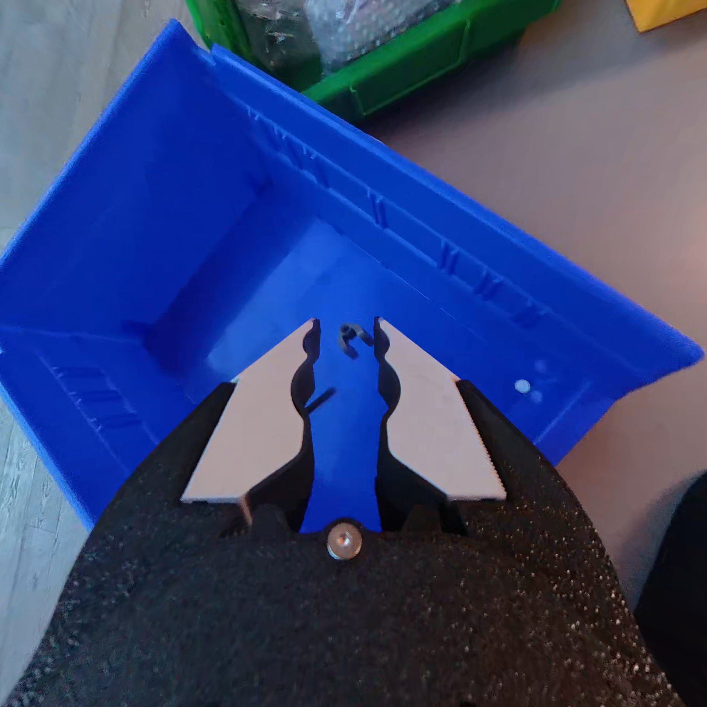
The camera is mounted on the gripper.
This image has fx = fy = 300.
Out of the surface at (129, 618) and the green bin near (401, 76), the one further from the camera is the green bin near (401, 76).
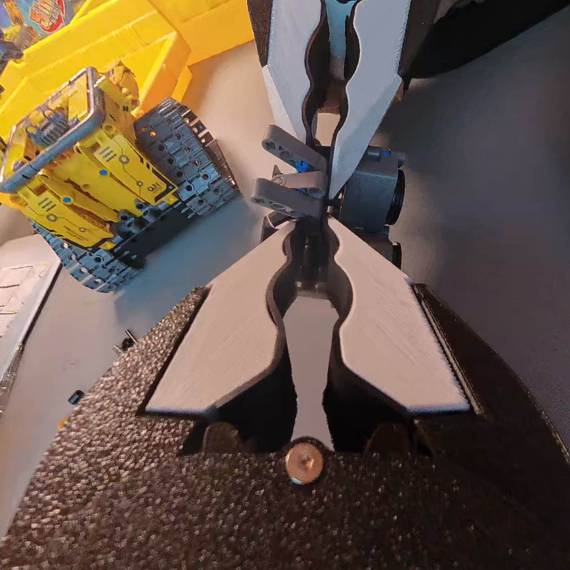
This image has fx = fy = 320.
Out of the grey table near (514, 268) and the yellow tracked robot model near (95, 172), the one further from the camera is the yellow tracked robot model.
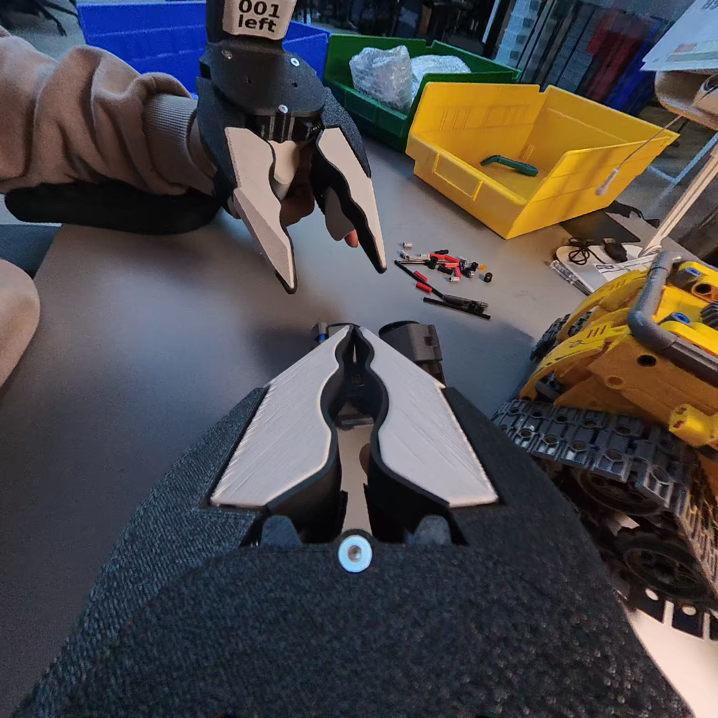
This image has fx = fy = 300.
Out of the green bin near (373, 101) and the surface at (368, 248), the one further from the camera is the green bin near (373, 101).
